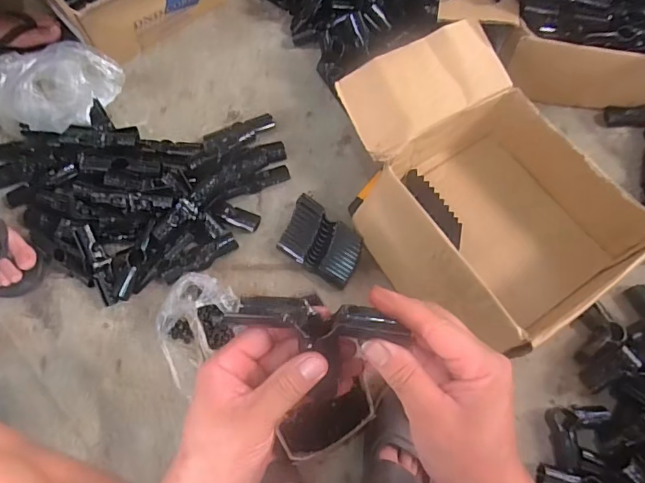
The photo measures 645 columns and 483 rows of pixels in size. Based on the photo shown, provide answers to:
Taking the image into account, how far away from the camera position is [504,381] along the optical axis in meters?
0.299

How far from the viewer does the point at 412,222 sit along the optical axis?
0.699 metres

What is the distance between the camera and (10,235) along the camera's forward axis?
30.17 inches

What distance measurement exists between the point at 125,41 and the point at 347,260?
61.6cm

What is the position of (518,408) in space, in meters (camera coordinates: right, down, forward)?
(0.295, 0.252, 0.710)

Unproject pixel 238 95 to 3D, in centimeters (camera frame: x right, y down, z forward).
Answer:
(-16.8, -29.3, 94.3)

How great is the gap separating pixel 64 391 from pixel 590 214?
34.19 inches

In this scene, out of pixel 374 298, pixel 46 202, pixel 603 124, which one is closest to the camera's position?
pixel 374 298

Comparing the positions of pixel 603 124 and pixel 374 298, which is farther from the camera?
pixel 603 124

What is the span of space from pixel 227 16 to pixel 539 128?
678 millimetres

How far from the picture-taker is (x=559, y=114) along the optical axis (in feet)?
3.059

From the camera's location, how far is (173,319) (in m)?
0.704

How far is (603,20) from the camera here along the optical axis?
0.816 m

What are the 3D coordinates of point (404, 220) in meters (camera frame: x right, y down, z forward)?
(0.123, -0.032, 0.708)

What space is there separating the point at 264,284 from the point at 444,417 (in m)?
0.523

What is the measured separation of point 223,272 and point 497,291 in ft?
1.550

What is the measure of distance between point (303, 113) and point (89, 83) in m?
0.406

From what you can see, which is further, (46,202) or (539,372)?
(46,202)

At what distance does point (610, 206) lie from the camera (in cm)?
72.2

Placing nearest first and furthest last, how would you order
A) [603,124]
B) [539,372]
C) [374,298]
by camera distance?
1. [374,298]
2. [539,372]
3. [603,124]

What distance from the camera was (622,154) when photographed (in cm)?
90.8

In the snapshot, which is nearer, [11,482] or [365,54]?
[11,482]

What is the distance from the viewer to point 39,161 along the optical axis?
842mm
